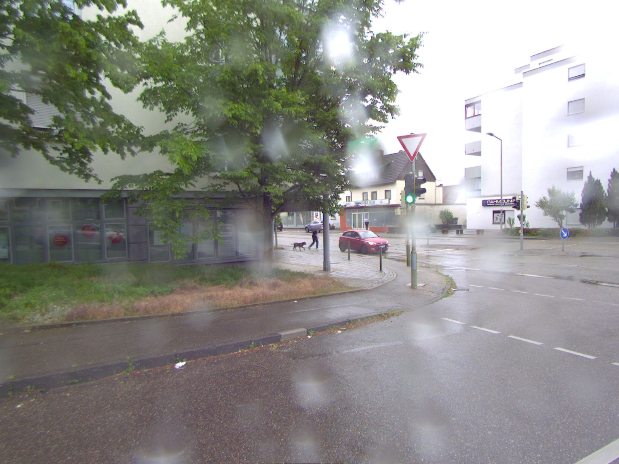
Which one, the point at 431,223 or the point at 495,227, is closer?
the point at 495,227

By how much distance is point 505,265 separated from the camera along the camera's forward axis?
16040mm

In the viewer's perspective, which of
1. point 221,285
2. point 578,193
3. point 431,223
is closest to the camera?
point 221,285

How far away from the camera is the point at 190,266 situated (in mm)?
10499

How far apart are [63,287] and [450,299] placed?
8.12 metres

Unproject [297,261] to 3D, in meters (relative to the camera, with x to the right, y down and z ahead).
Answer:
(-0.56, 1.31, 17.50)

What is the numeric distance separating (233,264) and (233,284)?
12.6ft

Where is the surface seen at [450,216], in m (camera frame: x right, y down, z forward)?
(18.02, -1.91, 48.56)

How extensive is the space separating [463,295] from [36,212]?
1140 cm

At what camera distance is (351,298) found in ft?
27.7

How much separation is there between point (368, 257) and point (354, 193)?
38.9m

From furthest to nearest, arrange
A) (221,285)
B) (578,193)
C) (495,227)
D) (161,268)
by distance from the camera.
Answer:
(495,227), (578,193), (161,268), (221,285)

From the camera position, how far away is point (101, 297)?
626cm

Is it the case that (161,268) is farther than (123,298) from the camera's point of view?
Yes

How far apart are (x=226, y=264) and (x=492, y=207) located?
35011 millimetres

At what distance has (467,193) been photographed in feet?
147

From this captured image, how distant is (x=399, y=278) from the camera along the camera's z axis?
482 inches

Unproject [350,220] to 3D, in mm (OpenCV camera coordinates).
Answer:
(6036, -1623, 55399)

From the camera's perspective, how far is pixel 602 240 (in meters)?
24.1

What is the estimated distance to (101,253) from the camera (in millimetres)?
10847

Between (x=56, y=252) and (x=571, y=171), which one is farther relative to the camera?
(x=571, y=171)

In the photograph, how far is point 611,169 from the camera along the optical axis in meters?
29.1

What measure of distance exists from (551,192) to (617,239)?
8.37 meters
